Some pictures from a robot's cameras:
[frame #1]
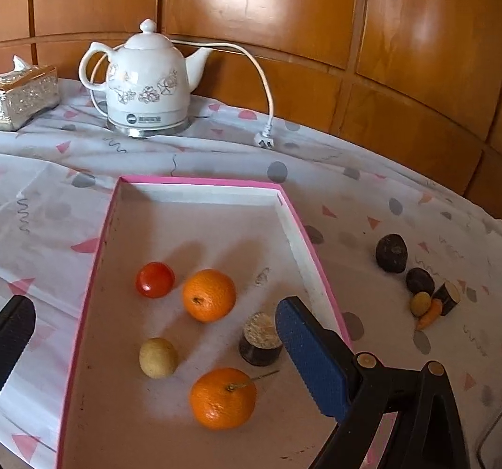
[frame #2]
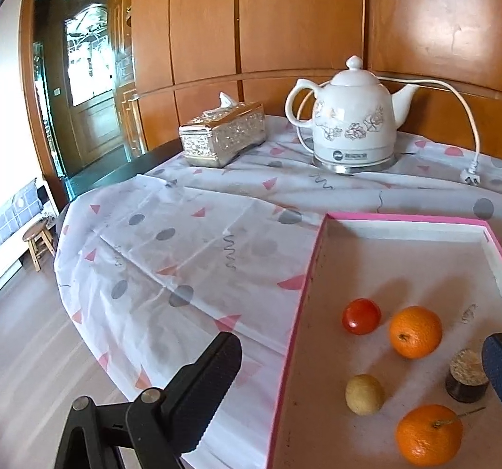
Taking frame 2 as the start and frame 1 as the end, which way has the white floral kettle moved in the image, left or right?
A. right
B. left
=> B
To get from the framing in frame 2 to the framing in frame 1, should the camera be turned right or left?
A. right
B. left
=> A
